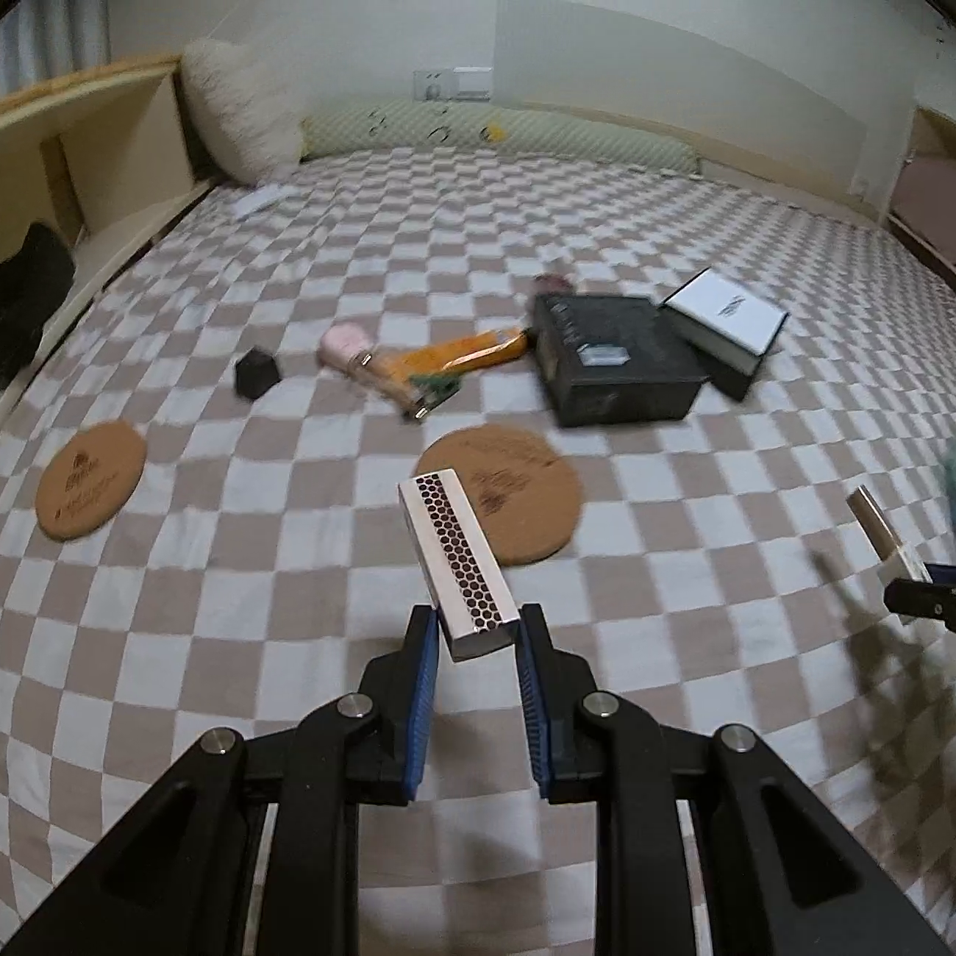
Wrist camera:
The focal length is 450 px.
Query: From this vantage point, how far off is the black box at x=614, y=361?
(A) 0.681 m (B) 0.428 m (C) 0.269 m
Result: C
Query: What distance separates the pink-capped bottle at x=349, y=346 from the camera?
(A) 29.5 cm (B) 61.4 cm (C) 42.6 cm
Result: A
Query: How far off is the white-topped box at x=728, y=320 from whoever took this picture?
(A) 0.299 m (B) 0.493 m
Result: A
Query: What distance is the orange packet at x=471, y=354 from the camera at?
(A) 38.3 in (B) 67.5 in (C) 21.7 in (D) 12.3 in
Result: D
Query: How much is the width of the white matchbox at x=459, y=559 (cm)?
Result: 2.0 cm
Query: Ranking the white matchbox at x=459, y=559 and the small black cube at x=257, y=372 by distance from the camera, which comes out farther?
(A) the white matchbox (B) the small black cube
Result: B
